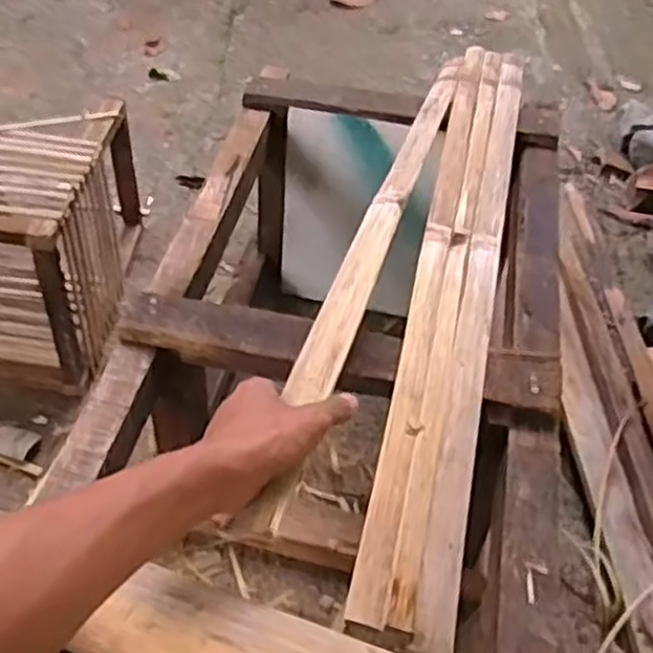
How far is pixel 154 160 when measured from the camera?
1.506 meters

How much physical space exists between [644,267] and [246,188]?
0.733m

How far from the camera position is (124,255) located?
1302 millimetres

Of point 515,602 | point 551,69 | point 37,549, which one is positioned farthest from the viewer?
point 551,69

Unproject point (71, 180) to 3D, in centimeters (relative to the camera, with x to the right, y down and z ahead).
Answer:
(-32.9, -18.9, 99.6)

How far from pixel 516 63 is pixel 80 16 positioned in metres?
1.283

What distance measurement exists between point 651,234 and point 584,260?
0.238m

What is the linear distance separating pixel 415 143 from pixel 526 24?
120.5 centimetres

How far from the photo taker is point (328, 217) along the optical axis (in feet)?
3.696

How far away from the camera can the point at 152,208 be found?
1411 millimetres

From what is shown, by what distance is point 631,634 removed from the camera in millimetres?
899

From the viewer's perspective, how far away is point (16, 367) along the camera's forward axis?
111.7cm

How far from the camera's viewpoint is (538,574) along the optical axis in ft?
2.017

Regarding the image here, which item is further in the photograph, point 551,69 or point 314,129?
point 551,69

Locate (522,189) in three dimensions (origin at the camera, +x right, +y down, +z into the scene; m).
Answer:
(0.226, -0.160, 0.931)

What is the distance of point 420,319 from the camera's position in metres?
0.750

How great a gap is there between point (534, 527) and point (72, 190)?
687mm

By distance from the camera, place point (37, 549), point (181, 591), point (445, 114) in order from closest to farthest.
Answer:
point (37, 549) < point (181, 591) < point (445, 114)

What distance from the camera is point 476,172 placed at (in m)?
0.909

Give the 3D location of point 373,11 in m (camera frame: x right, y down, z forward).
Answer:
(0.119, -0.807, 2.012)

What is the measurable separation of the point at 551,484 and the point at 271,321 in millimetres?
287

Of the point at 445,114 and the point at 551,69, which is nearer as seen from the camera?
the point at 445,114

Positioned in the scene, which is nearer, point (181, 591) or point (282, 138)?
point (181, 591)
